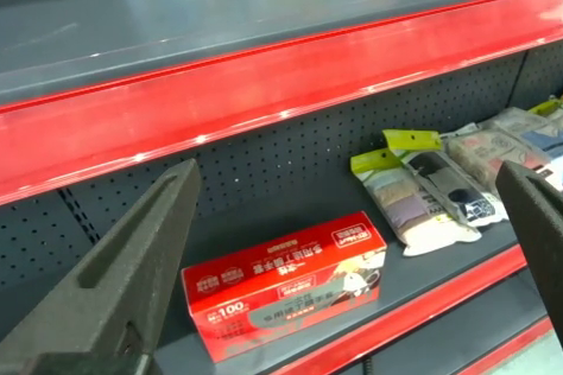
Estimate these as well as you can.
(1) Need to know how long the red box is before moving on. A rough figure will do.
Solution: 236 mm
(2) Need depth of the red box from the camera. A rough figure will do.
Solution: 441 mm
